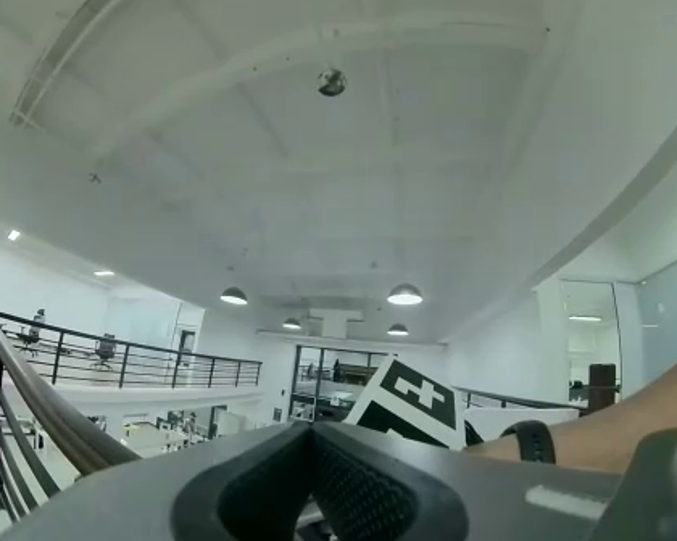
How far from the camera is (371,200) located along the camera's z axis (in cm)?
357.7

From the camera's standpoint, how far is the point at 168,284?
412.2cm

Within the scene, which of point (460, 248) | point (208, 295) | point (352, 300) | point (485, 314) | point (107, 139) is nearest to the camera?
point (107, 139)

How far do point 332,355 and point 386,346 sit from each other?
1849mm

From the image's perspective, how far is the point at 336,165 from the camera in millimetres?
3077

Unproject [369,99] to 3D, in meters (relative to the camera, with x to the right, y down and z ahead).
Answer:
(0.352, -1.736, 2.264)

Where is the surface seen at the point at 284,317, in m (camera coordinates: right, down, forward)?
(-1.833, 1.614, 8.026)

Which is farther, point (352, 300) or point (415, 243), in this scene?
point (352, 300)

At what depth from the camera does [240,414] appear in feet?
22.334

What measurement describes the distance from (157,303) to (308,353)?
16.625ft

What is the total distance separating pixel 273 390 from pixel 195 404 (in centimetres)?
301.9

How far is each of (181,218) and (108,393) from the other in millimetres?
3451

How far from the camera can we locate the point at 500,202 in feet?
9.185

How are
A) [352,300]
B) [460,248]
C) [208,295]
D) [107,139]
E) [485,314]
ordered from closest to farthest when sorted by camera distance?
1. [107,139]
2. [485,314]
3. [460,248]
4. [208,295]
5. [352,300]

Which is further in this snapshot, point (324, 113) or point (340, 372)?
point (340, 372)

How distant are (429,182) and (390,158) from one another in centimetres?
64.2

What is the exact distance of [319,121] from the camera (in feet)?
8.286

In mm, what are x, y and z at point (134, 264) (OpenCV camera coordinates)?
(-3481, -203, 3355)

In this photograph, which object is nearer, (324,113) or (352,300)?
(324,113)

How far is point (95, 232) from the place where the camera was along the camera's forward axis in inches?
104.05

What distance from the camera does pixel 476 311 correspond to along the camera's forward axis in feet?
11.933

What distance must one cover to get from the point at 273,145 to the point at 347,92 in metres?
1.100

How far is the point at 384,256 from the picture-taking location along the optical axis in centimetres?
487.1
